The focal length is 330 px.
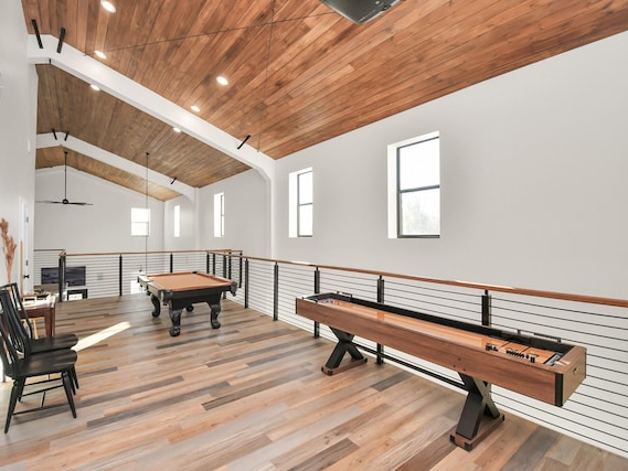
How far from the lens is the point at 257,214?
783 cm

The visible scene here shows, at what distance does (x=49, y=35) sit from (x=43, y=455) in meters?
5.50

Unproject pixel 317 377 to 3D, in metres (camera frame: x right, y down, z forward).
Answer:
(0.03, 1.35, 3.11)

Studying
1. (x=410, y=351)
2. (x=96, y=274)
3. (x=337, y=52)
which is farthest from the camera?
(x=96, y=274)

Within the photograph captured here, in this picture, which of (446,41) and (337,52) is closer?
(446,41)

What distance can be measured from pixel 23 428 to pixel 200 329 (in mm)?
2360

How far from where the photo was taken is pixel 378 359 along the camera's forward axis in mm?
3425

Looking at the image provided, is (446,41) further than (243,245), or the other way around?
(243,245)

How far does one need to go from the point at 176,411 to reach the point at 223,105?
465 cm

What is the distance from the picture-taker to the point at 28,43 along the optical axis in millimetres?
4584

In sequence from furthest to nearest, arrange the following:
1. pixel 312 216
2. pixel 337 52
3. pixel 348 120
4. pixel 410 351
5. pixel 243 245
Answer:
pixel 243 245 > pixel 312 216 > pixel 348 120 > pixel 337 52 > pixel 410 351

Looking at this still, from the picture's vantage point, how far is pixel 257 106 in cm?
520

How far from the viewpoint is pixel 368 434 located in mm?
2275

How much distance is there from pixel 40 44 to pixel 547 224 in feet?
22.2

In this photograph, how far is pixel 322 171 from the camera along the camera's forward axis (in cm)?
579

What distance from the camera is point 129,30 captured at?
13.9 ft

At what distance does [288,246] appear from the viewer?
671 cm

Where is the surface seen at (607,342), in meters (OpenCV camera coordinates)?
(2.58, 0.94, 2.87)

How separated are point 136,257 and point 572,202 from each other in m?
13.9

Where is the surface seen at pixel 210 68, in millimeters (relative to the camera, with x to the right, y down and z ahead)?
(-1463, -2351, 4612)

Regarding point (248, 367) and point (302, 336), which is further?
point (302, 336)

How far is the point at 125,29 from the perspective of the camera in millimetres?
4238

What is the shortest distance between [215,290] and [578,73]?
14.8 ft
